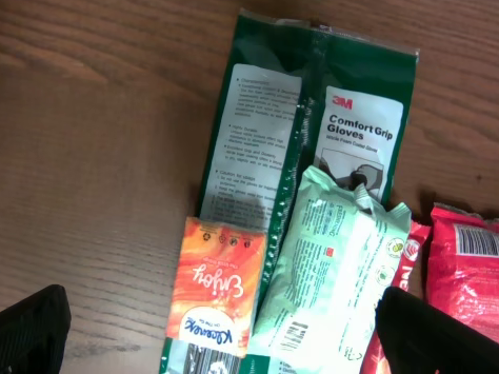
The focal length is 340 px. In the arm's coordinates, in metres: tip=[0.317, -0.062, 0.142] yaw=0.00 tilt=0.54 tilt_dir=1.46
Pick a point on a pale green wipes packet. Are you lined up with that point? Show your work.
Pale green wipes packet: at (347, 236)
Going straight down, the gripper lands at: (206, 256)
Gap right in the image ≈ 0.088 m
Gap up in the image ≈ 0.013 m
Image right, in the arm's axes = (cos(yaw), sin(yaw)) = (cos(0.00), sin(0.00)) = (1.000, 0.000)
Image up, in the arm's axes = (-sin(yaw), cos(yaw)) = (0.000, 1.000)
Move = gap right × image right + gap up × image up = 0.088 × (1.000, 0.000) + 0.013 × (0.000, 1.000) = (0.088, 0.013) m
Goal = tip + move = (0.317, -0.062) + (0.088, 0.013) = (0.405, -0.049) m
Distance to move = √(0.088² + 0.013²) = 0.089 m
Lined up (within 0.02 m)? 0.089 ≥ 0.02, so no
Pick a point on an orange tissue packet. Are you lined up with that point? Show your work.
Orange tissue packet: at (221, 259)
Going straight down, the gripper lands at: (206, 256)
Gap right in the image ≈ 0.009 m
Gap up in the image ≈ -0.001 m
Image right, in the arm's axes = (cos(yaw), sin(yaw)) = (cos(0.00), sin(0.00)) = (1.000, 0.000)
Image up, in the arm's axes = (-sin(yaw), cos(yaw)) = (0.000, 1.000)
Move = gap right × image right + gap up × image up = 0.009 × (1.000, 0.000) + (-0.001) × (0.000, 1.000) = (0.009, -0.001) m
Goal = tip + move = (0.317, -0.062) + (0.009, -0.001) = (0.326, -0.063) m
Distance to move = √(0.009² + (-0.001)²) = 0.009 m
Lined up (within 0.02 m)? 0.009 < 0.02, so yes
